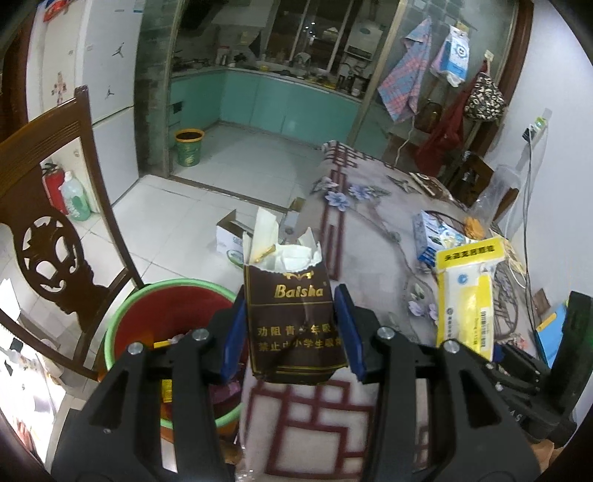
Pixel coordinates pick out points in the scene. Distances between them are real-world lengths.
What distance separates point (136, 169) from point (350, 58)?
105.78 inches

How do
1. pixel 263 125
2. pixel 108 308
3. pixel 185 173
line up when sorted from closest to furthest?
pixel 108 308 < pixel 185 173 < pixel 263 125

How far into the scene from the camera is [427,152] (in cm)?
104.0

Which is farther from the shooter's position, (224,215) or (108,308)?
(224,215)

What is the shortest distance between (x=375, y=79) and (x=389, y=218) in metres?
0.882

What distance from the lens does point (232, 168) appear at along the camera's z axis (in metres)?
1.843

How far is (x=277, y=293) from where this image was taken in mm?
108

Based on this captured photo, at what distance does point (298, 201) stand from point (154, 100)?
1.242m

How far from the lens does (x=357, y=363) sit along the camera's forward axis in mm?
66

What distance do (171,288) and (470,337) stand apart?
40.6 centimetres

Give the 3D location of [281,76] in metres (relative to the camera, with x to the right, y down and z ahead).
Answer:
(-0.157, -1.746, 2.121)

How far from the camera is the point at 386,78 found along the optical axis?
88.3 cm

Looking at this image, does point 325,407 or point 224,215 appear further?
point 224,215

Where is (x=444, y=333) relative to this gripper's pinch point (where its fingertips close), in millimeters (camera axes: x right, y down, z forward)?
(131, 53, 24)

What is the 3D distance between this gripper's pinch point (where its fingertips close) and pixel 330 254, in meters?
0.235

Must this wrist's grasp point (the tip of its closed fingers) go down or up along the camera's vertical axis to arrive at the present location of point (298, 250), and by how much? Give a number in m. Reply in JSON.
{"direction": "up", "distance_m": 0.025}

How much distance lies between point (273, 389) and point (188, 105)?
2.257 metres

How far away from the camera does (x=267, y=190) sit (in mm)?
1745

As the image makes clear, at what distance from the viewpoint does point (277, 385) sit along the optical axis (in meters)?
0.199

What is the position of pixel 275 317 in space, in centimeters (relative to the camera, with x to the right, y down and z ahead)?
(-1.0, 4.0, 10.3)

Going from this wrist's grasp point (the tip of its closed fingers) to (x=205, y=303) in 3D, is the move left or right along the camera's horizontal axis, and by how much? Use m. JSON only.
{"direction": "left", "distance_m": 0.151}

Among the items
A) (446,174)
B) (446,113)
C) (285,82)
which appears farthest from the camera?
(285,82)

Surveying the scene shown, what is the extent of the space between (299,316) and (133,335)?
1.153 ft

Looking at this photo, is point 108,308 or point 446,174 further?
point 446,174

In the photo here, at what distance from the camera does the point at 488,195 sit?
1.689 ft

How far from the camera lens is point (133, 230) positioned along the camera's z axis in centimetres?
113.8

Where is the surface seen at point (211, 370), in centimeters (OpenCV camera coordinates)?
(-2.7, 4.4, 5.9)
